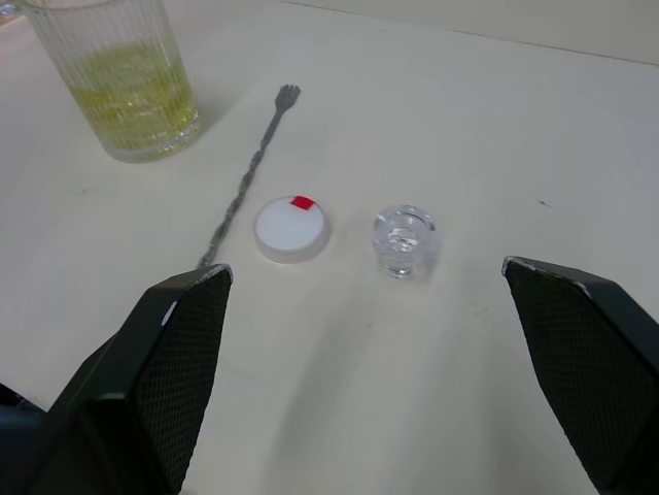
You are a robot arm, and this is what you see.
Check which of the point at column 471, row 462 and the cap at column 292, row 227 is farther from the camera.
The cap at column 292, row 227.
So is the spoon at column 253, row 171 further from the camera than 8 inches, would you say? Yes or no?
Yes.
Of the point at column 346, row 293 and the point at column 303, row 114, which is a longer way from the camera?
The point at column 303, row 114.
Which one is closer to the lens, the point at column 139, row 94 or the point at column 429, row 359, in this image?
The point at column 429, row 359.
Looking at this photo, what's the depth of the point at column 361, row 365? (Unit: inches) Roughly is fine. Write numbers in words.
Seven inches.
